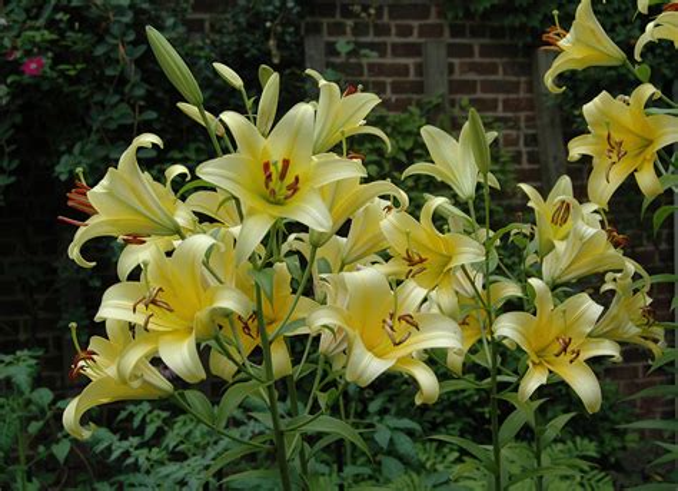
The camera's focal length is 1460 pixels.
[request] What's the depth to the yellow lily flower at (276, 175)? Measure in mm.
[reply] About 2082mm.
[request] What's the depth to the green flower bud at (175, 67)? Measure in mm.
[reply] About 2166mm.
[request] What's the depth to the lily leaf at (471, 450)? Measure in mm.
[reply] About 2448mm.
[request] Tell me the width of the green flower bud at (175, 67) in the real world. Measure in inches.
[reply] About 1.3in.
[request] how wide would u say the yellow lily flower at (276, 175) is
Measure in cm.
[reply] About 19.8cm.
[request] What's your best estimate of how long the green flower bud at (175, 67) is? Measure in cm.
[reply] About 14.2cm.
